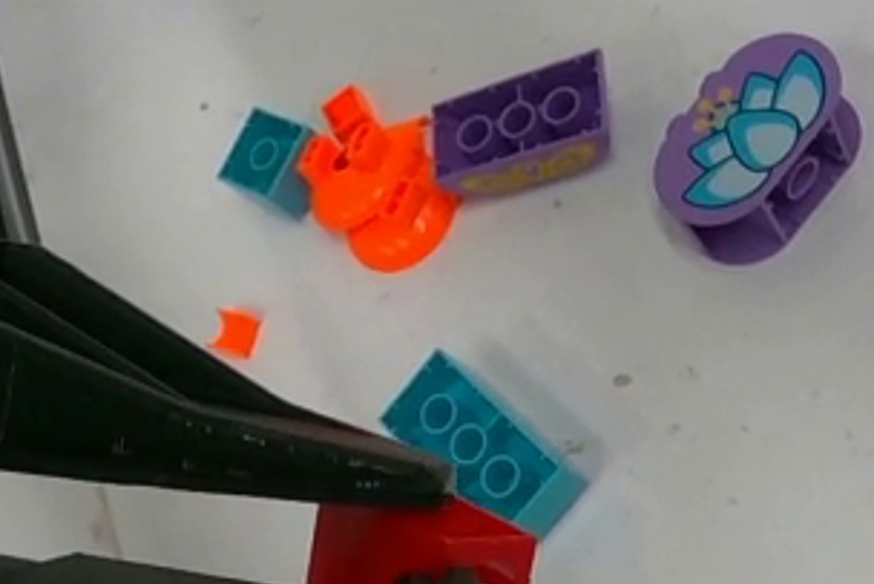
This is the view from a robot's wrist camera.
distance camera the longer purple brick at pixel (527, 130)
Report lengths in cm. 37 cm
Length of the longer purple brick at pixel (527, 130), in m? 0.06 m
